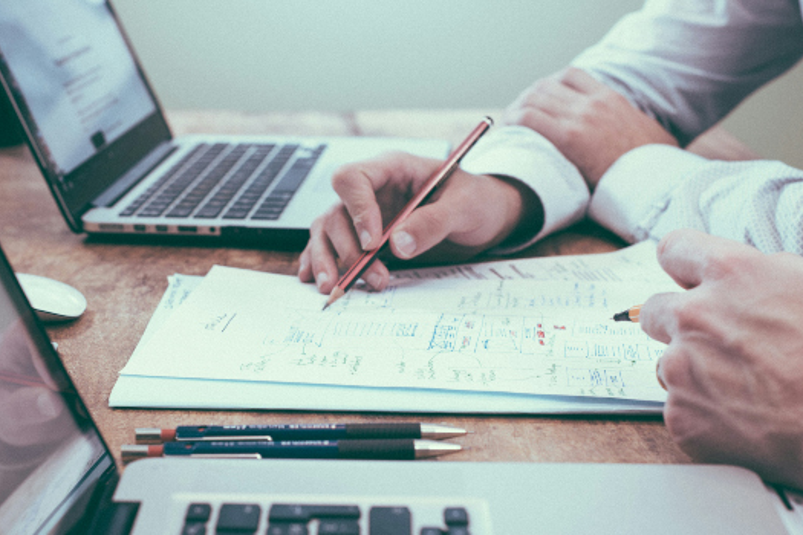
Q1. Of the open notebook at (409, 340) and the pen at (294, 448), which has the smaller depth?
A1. The pen.

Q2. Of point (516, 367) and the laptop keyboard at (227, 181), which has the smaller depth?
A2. Point (516, 367).

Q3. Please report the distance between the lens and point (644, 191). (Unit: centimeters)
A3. About 52.1 centimeters.

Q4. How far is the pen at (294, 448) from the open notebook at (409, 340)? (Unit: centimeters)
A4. About 10.1 centimeters.

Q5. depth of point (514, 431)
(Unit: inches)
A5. About 13.1 inches.

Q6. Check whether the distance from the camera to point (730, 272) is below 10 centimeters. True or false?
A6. False.

